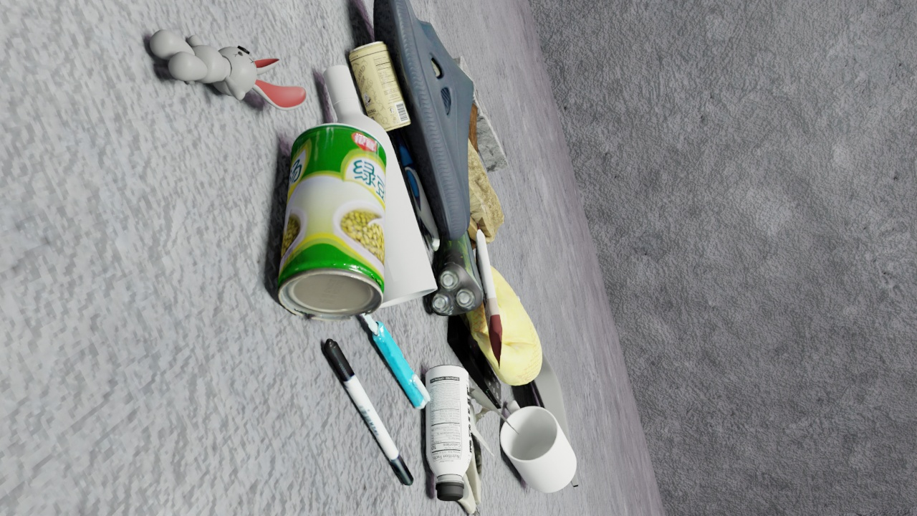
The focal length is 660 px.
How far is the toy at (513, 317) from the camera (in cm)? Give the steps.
Edge pixels: (491, 270), (542, 362)
Real span ≈ 12.7 cm
Span in pixels = sqrt((542 - 491)^2 + (362 - 270)^2) = 105 px
Depth = focal length * real span / span in pixels = 660 * 12.7 / 105 = 79.8 cm
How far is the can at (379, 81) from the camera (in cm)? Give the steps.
Edge pixels: (365, 45), (393, 130)
Real span ≈ 8.5 cm
Span in pixels = sqrt((393 - 365)^2 + (130 - 45)^2) = 89 px
Depth = focal length * real span / span in pixels = 660 * 8.5 / 89 = 63.0 cm
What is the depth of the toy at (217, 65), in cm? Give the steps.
Edge pixels: (148, 43), (306, 94)
Real span ≈ 10.0 cm
Span in pixels = sqrt((306 - 148)^2 + (94 - 43)^2) = 166 px
Depth = focal length * real span / span in pixels = 660 * 10.0 / 166 = 39.8 cm
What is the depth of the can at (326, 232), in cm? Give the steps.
Edge pixels: (333, 123), (331, 319)
Real span ≈ 13.1 cm
Span in pixels = sqrt((333 - 331)^2 + (319 - 123)^2) = 196 px
Depth = focal length * real span / span in pixels = 660 * 13.1 / 196 = 44.1 cm
